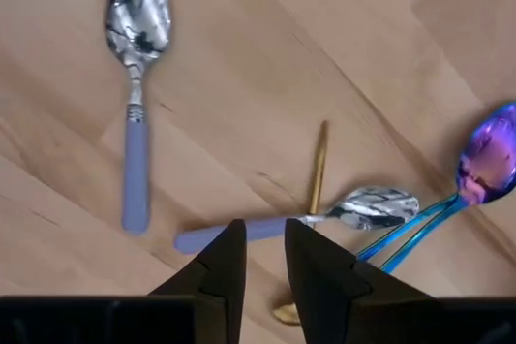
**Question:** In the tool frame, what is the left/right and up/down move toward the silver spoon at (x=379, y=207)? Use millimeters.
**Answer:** Right 86 mm / down 40 mm

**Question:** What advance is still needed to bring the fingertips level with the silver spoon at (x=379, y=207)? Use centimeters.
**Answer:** 10 cm

